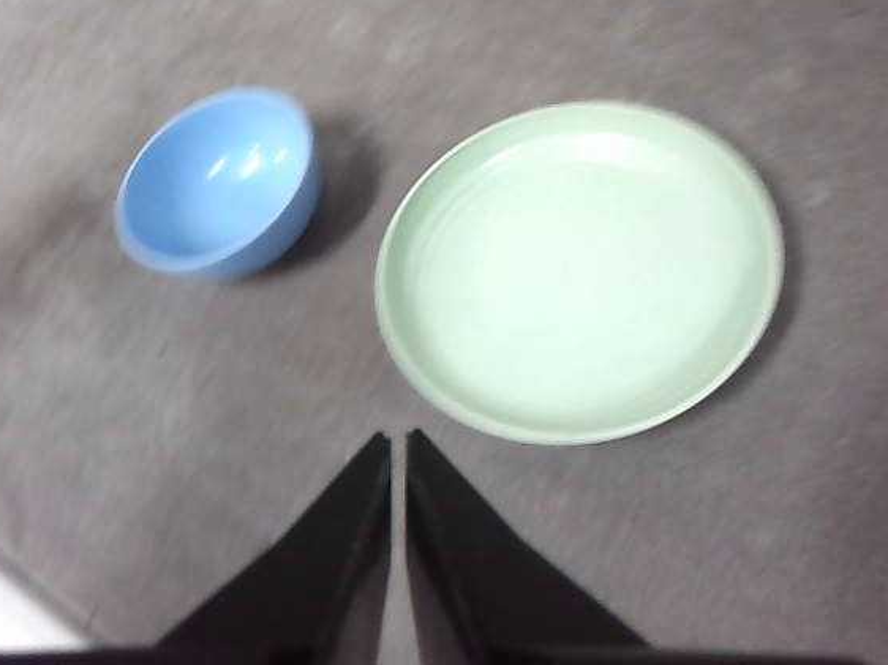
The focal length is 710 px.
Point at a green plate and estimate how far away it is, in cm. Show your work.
Pixel: (580, 266)
Edge pixels: (376, 273), (781, 273)
Size in pixels = 781 - 376 = 405 px
Actual size ~ 20.0 cm
Distance from the camera = focal length * actual size / size in pixels = 710 * 20.0 / 405 = 35.1 cm
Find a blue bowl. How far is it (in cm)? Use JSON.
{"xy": [218, 191], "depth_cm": 50.0}
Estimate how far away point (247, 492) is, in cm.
39.0
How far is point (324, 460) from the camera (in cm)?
38.4
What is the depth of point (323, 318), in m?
0.43
